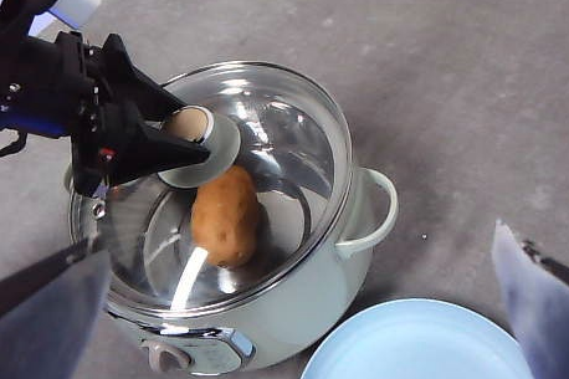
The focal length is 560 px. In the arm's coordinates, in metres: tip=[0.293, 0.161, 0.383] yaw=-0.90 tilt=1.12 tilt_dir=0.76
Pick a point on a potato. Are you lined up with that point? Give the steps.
Potato: at (225, 215)
Where the gripper would land if it went straight down: below the image
Gap right in the image ≈ -0.110 m
Gap up in the image ≈ 0.201 m
Image right, in the arm's axes = (cos(yaw), sin(yaw)) = (cos(-0.90), sin(-0.90)) = (0.622, -0.783)
Image up, in the arm's axes = (-sin(yaw), cos(yaw)) = (0.783, 0.622)
Move = gap right · image right + gap up · image up = -0.110 · (0.622, -0.783) + 0.201 · (0.783, 0.622) = (0.089, 0.211) m
New position = tip + move = (0.293, 0.161) + (0.089, 0.211) = (0.382, 0.372) m
Length of the move = √(0.089² + 0.211²) = 0.229 m
Lined up (within 0.02 m)? 0.229 ≥ 0.02, so no
